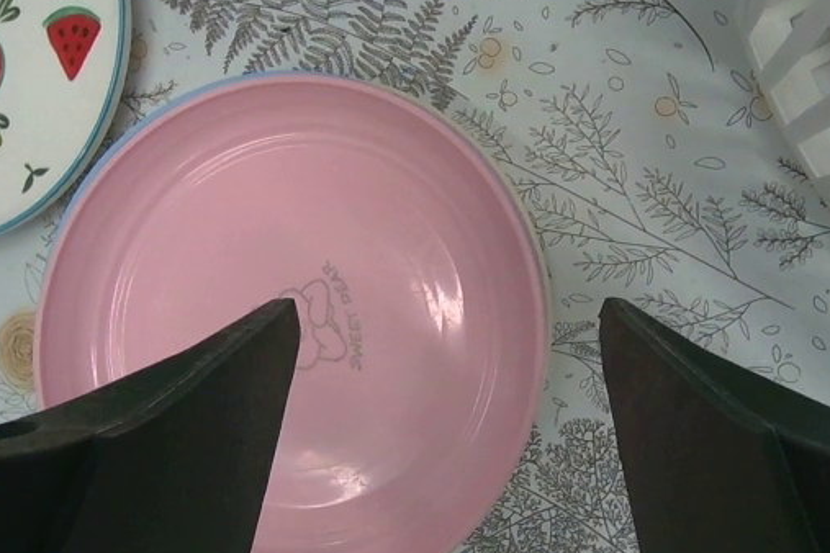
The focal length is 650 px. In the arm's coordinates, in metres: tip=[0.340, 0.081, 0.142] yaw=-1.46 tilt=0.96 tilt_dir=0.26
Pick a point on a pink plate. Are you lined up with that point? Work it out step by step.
Pink plate: pixel (323, 192)
Going straight down, the gripper lands at: (499, 300)
Offset right in the image ≈ -0.074 m
Offset up in the image ≈ 0.042 m
Image right, in the arm's axes = (cos(yaw), sin(yaw)) = (cos(-1.46), sin(-1.46)) = (0.111, -0.994)
Image up, in the arm's axes = (-sin(yaw), cos(yaw)) = (0.994, 0.111)
Move = offset right × image right + offset up × image up = -0.074 × (0.111, -0.994) + 0.042 × (0.994, 0.111) = (0.034, 0.078) m
Goal = tip + move = (0.340, 0.081) + (0.034, 0.078) = (0.374, 0.159) m
Distance to move = √(0.034² + 0.078²) = 0.085 m
Lined up (within 0.02 m)? 0.085 ≥ 0.02, so no
